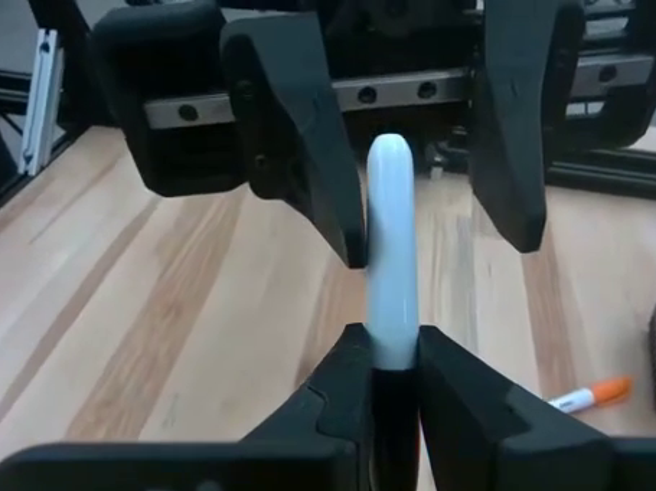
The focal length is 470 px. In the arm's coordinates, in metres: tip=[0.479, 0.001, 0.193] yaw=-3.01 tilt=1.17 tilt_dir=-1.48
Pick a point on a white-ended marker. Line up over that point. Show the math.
White-ended marker: at (388, 236)
Going straight down, the gripper lands at: (392, 341)
Error right in the picture ≈ -0.005 m
Error up in the picture ≈ 0.012 m
Picture right, in the arm's axes = (cos(yaw), sin(yaw)) = (cos(-3.01), sin(-3.01)) = (-0.991, -0.131)
Picture up, in the arm's axes = (-sin(yaw), cos(yaw)) = (0.131, -0.991)
Move = error right * picture right + error up * picture up = -0.005 * (-0.991, -0.131) + 0.012 * (0.131, -0.991) = (0.007, -0.011) m
Goal = tip + move = (0.479, 0.001) + (0.007, -0.011) = (0.486, -0.010) m
Distance to move = sqrt(0.007^2 + (-0.011)^2) = 0.013 m
Lined up before the move (within 0.02 m)? 0.013 < 0.02, so yes
